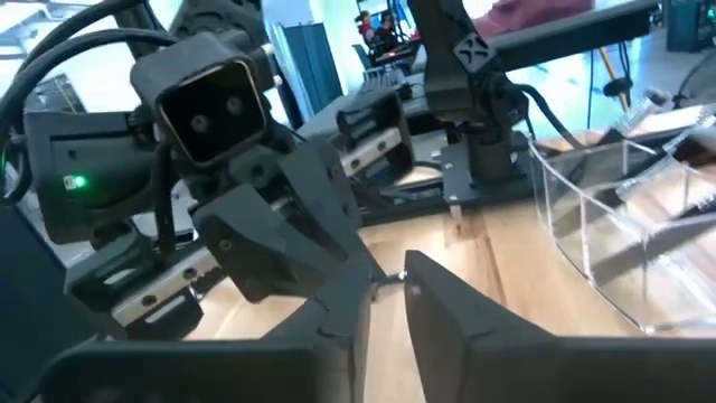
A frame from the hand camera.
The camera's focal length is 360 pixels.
Please estimate the fingertips' distance from the holder at (660, 292). Roughly is fine. 249 millimetres
